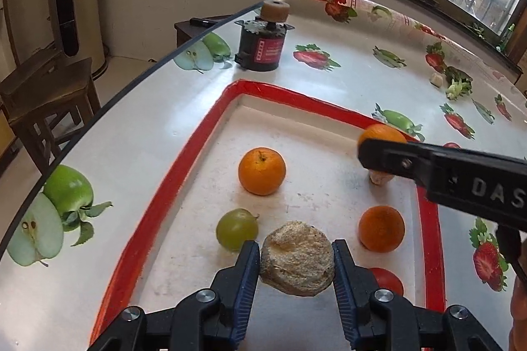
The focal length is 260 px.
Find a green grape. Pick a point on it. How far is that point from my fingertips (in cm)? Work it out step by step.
Where the fingertips would meet: at (293, 248), depth ≈ 13.1 cm
Green grape: at (238, 226), depth ≈ 15.4 cm
Forward = object depth - fingertip depth = 15.4 - 13.1 = 2.3 cm
Right of the fingertips ≈ -3.4 cm
Down from the fingertips ≈ -0.7 cm
Straight-line distance = sqrt(forward^2 + right^2 + down^2) = sqrt(2.3^2 + (-3.4)^2 + (-0.7)^2) = 4.2 cm
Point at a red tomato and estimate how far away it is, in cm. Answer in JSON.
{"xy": [388, 281], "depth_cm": 14.9}
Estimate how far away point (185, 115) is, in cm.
23.0
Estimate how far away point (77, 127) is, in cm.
100.3
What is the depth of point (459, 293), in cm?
18.4
